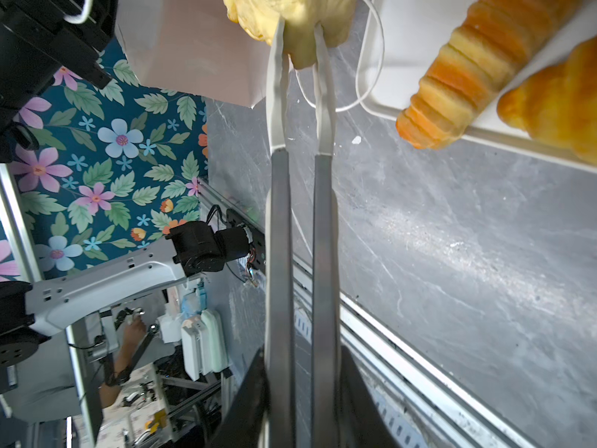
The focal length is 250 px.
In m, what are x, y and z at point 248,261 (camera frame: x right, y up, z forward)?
(-0.106, -0.075, 0.545)

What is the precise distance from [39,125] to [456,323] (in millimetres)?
795

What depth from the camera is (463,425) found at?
0.253 m

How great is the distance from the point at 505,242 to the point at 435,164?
0.082 m

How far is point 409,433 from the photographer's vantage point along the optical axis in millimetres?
302

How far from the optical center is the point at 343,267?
1.136 feet

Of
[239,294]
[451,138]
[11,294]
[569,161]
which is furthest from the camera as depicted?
[239,294]

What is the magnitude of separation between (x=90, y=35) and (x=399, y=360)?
413 millimetres

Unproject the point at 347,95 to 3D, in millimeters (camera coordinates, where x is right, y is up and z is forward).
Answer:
(58, 143, 292)

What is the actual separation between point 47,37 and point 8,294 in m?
0.368

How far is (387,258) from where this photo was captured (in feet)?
0.951

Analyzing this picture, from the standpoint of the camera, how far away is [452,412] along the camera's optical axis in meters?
0.260

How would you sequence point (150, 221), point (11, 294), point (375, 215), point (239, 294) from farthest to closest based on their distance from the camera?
point (150, 221), point (239, 294), point (11, 294), point (375, 215)

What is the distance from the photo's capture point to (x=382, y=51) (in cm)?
24.6

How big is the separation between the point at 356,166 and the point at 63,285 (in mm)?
450

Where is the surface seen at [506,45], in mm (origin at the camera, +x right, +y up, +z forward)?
(132, 107, 155)

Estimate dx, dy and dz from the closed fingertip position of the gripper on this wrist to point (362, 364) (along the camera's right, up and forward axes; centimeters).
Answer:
(8.7, -12.9, 24.8)

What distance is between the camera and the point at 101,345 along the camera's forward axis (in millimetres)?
811

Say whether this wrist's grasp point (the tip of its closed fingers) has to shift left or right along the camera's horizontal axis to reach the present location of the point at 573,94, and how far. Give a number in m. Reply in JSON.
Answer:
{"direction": "right", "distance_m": 0.151}

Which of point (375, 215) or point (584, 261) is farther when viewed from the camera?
point (375, 215)

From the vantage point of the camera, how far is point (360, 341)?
34.5 cm

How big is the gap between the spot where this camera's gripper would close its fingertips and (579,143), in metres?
0.188

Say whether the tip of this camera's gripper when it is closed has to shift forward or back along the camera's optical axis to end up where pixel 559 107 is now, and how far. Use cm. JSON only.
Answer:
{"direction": "forward", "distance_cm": 4.5}

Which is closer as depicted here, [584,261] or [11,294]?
[584,261]

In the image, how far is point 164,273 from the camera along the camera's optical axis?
420 mm

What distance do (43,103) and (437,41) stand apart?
713 millimetres

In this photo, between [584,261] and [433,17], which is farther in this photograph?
[433,17]
